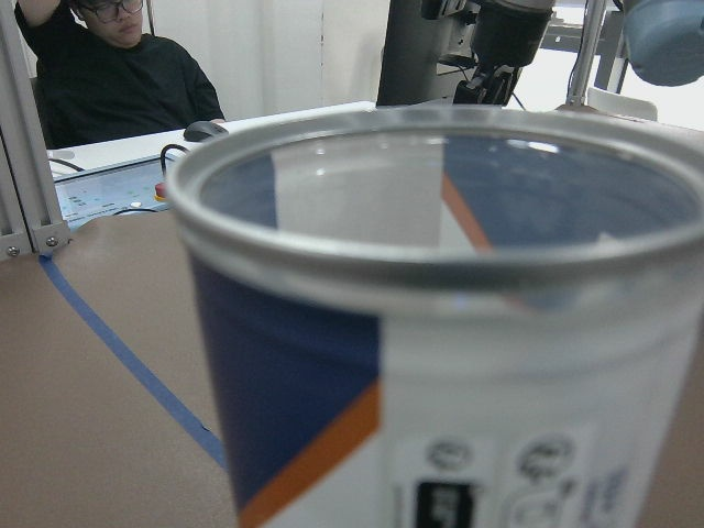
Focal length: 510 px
Looking at the point at (570, 408) and the point at (404, 271), the one further back is the point at (570, 408).
The image puts the point at (164, 440) at a depth of 294 mm.
Along the camera's viewing axis, the point at (325, 265) is 94 mm out.
Of the point at (108, 253) and the point at (113, 119), the one sitting further away is the point at (113, 119).
The point at (570, 408) and the point at (325, 265) are 71 mm apart.
Looking through the camera, the point at (539, 484) is about 114 mm away.
distance from the point at (108, 253) to the point at (404, 271) is roughly 457 mm
